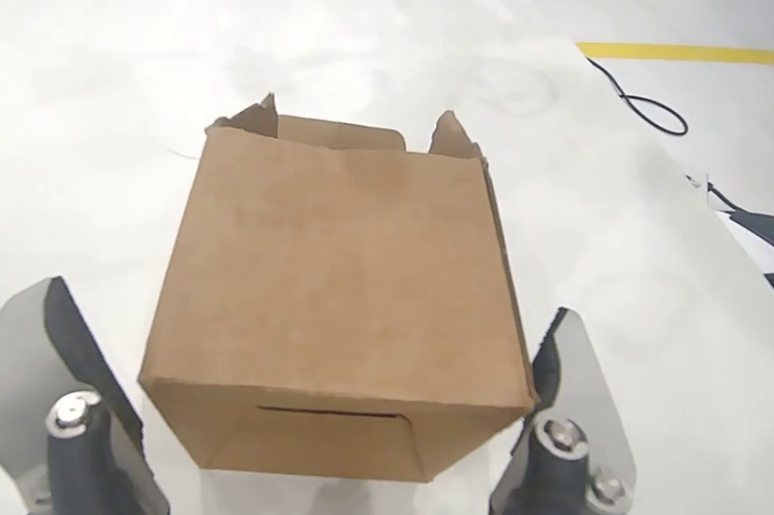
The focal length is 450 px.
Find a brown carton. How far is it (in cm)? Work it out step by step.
Position in the image: (338, 316)
Endpoints: (165, 277), (514, 301)
Apparent size = sqrt((514 - 165)**2 + (301 - 277)**2) = 350 px
Physical size ~ 7.7 cm
Distance = focal length * physical size / apparent size = 450 * 7.7 / 350 = 9.9 cm
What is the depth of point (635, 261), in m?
0.226
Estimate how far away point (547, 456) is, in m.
0.077
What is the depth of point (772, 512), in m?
0.159
